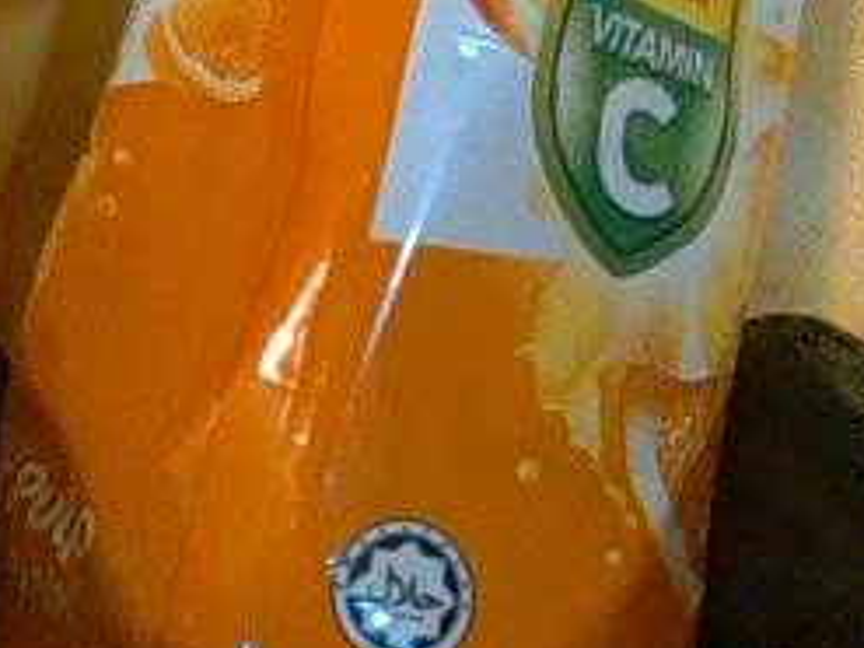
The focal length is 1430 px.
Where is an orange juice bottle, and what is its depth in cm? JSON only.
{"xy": [411, 138], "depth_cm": 7.5}
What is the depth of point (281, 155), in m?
0.08
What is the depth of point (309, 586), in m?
0.07
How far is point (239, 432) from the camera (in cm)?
7.5
